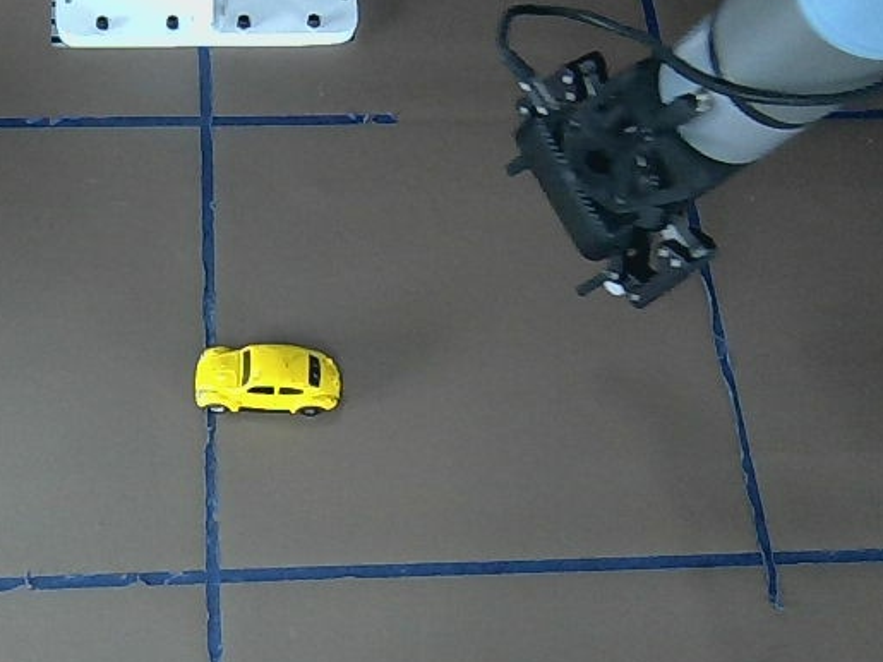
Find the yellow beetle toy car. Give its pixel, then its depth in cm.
(302, 379), 86.6 cm
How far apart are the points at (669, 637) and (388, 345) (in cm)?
29.7
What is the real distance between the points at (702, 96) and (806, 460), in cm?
41.1
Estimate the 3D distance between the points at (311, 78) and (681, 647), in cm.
55.6
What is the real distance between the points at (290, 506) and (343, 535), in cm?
4.4
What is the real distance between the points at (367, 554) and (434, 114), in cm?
40.0
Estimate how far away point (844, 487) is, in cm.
88.2
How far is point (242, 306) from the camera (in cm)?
92.0
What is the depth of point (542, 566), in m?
0.845
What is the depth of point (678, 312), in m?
0.939
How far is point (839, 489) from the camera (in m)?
0.881
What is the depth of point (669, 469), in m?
0.883
